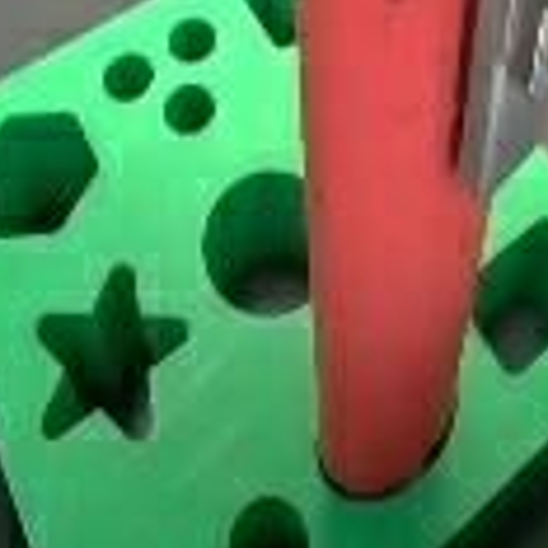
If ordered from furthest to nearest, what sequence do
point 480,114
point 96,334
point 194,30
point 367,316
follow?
point 194,30, point 96,334, point 367,316, point 480,114

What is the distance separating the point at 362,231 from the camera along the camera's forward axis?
5.95 inches

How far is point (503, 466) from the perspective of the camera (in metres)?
0.252

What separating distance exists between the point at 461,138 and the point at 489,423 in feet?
0.476

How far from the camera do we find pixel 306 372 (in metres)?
0.271

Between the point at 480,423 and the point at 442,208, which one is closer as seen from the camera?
the point at 442,208

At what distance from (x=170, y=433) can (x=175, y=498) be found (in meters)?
0.018

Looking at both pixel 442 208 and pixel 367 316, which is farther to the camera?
pixel 367 316

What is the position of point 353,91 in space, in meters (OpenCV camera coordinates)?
(0.014, -0.024, 0.128)

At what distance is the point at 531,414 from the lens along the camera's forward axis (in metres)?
0.259

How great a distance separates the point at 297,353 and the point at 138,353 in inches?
3.35

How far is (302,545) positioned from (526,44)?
18.3 cm

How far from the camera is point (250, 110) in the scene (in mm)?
322

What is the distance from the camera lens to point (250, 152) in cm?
31.3

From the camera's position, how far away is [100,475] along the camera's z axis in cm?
26.1

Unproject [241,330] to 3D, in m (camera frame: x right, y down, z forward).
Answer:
(-0.011, 0.015, 0.279)

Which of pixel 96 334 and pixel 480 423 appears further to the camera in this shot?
pixel 96 334

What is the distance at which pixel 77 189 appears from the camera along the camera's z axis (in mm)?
359

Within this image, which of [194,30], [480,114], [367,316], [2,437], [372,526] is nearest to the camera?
[480,114]

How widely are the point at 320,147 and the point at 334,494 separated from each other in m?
0.133

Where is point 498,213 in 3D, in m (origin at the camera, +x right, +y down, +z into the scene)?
(0.093, -0.019, 0.294)

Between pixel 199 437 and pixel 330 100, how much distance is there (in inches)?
5.95

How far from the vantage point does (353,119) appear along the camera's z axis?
0.132 m
